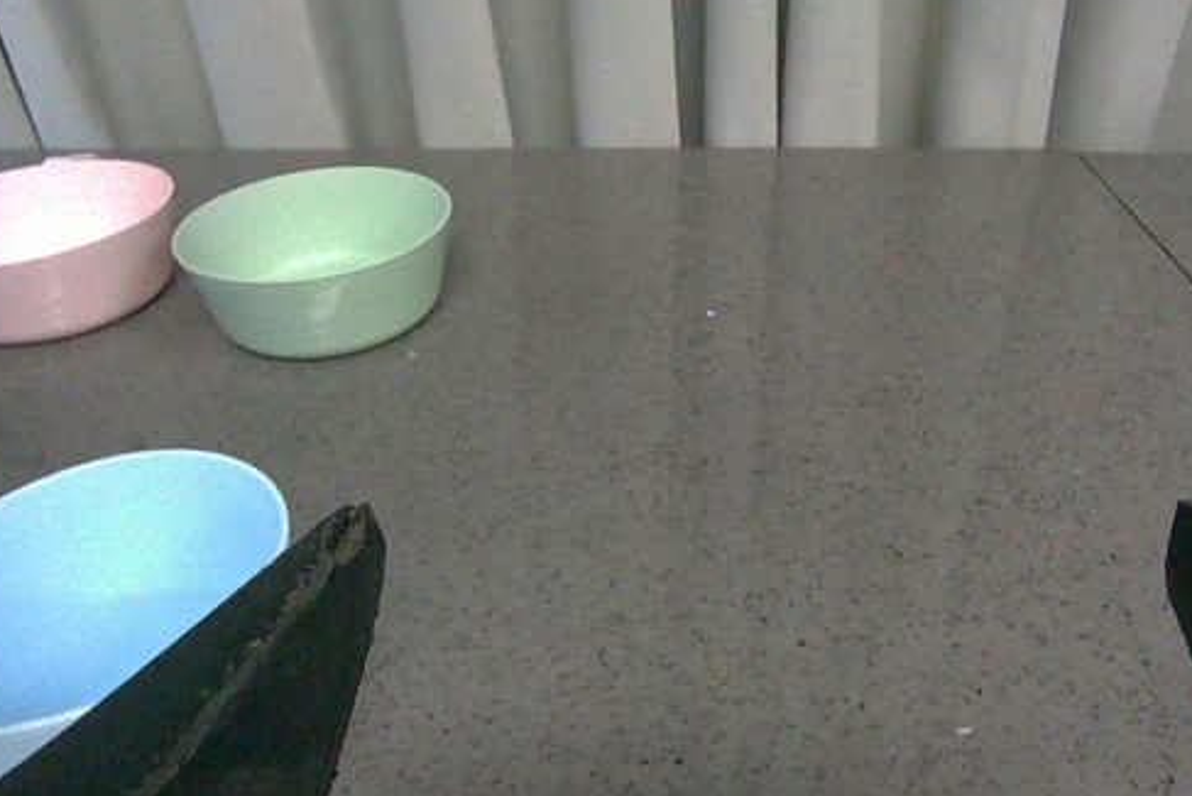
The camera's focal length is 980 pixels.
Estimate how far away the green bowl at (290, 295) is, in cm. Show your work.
Real size ≈ 11.0 cm
Opposite edges: (179, 262), (444, 262)
Size in the image = 444 - 179 = 265 px
Depth = focal length · real size / size in the image = 980 · 11.0 / 265 = 40.7 cm
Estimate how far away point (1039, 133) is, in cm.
62.9
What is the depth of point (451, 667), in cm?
27.6
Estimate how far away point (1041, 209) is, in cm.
54.8
